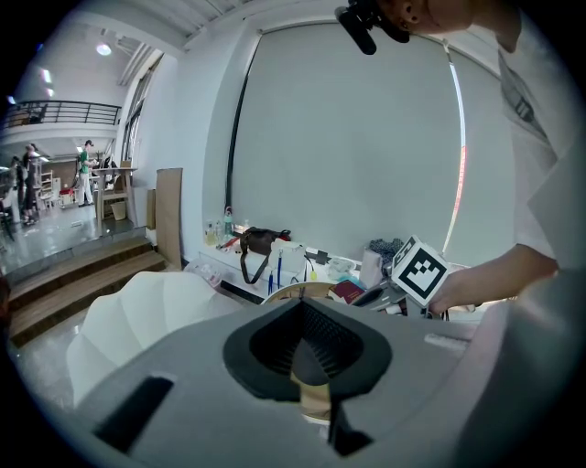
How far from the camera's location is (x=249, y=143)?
96.6cm

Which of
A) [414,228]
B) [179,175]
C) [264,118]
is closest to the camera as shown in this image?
[414,228]

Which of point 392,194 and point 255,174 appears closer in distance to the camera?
point 392,194

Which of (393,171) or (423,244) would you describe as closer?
(423,244)

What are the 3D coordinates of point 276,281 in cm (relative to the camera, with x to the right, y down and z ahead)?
(-13.6, 32.3, 87.5)

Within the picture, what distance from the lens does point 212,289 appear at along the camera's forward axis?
0.529m

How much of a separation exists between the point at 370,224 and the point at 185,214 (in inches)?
58.56

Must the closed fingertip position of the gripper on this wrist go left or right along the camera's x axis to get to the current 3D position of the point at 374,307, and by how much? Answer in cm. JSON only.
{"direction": "right", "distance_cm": 11.6}

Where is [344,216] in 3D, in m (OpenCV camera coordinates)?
(0.315, -0.106, 0.878)

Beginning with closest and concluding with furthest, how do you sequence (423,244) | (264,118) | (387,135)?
(423,244), (387,135), (264,118)

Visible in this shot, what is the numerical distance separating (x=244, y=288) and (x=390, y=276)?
106.5cm

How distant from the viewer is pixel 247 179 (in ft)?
3.434

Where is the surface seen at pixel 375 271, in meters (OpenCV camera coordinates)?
(0.485, 0.245, 0.766)

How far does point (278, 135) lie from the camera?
88.1 centimetres

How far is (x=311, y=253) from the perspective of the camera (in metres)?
1.021

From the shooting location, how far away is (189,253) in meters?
1.147

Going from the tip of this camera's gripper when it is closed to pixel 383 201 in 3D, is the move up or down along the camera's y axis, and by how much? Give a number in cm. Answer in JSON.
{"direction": "up", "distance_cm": 24.8}

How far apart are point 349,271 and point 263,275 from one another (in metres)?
0.575

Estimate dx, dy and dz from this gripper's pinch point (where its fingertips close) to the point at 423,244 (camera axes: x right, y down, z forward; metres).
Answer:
(0.161, -0.037, 0.037)

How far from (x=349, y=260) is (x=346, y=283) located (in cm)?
29.1

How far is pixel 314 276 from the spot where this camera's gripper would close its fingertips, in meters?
0.773

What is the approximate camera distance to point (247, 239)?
1028mm

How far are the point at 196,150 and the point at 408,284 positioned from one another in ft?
4.443

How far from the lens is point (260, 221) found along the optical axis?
109.2 centimetres

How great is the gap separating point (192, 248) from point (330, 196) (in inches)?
49.68

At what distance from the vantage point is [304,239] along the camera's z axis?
1002 mm
